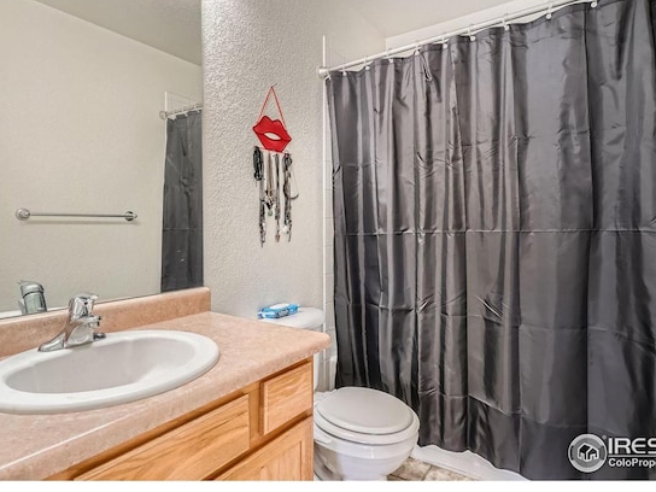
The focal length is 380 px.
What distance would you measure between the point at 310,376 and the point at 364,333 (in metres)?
0.91

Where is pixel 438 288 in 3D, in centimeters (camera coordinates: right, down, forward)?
(48, 19, 168)

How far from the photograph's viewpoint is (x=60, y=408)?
627mm

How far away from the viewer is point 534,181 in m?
1.42

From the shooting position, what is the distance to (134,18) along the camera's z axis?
46.5 inches

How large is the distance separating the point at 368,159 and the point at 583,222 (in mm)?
945

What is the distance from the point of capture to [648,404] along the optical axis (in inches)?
50.5

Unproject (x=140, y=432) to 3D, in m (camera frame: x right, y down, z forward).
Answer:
(-0.31, 0.31, 0.64)

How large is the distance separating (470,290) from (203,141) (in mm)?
1202

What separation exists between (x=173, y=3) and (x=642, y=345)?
1943 mm

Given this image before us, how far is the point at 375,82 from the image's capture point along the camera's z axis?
182 centimetres

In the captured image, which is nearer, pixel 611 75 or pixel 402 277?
pixel 611 75

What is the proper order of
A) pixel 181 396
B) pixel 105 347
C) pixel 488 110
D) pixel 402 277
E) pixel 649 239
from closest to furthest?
pixel 181 396 → pixel 105 347 → pixel 649 239 → pixel 488 110 → pixel 402 277

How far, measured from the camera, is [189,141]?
1.32 metres

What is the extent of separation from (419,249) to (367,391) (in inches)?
26.2

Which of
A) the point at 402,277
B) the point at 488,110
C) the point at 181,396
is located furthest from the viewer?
the point at 402,277

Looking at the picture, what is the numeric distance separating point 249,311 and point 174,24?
107cm

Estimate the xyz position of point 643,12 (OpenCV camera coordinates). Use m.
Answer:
(1.03, -0.76, 1.22)

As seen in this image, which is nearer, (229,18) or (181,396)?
(181,396)

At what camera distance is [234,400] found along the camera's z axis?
32.2 inches

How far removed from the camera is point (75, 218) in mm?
1048

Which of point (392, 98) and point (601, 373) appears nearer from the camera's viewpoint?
point (601, 373)

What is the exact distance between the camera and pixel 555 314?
4.58ft
